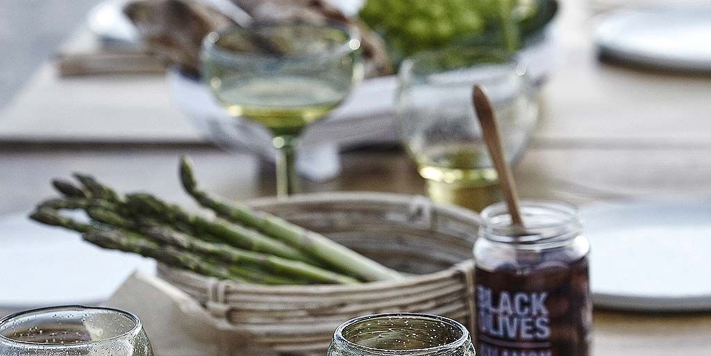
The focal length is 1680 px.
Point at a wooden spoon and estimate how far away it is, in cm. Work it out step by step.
Position in the image: (497, 153)
Edges: (475, 85), (520, 226)
Size in the image = √((520 − 475)² + (226 − 85)²) = 148 px
Real size ≈ 8.0 cm
Depth = focal length × real size ÷ size in the image = 1680 × 8.0 ÷ 148 = 90.8 cm
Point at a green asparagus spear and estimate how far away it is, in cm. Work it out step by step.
Position in the image: (221, 249)
Edges: (89, 213), (357, 282)
Size in the image = √((357 − 89)² + (282 − 213)²) = 277 px
Real size ≈ 15.2 cm
Depth = focal length × real size ÷ size in the image = 1680 × 15.2 ÷ 277 = 92.2 cm
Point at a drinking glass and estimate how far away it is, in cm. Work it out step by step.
Position in the image: (283, 79)
Edges: (206, 82), (361, 75)
Size in the image = √((361 − 206)² + (82 − 75)²) = 155 px
Real size ≈ 10.5 cm
Depth = focal length × real size ÷ size in the image = 1680 × 10.5 ÷ 155 = 113.8 cm
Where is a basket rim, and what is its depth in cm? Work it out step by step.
Position in the image: (365, 198)
Edges: (244, 202), (480, 217)
Size in the image = √((480 − 244)² + (217 − 202)²) = 236 px
Real size ≈ 14.6 cm
Depth = focal length × real size ÷ size in the image = 1680 × 14.6 ÷ 236 = 103.9 cm
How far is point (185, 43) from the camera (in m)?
1.288
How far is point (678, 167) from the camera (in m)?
1.292
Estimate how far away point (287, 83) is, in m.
1.138
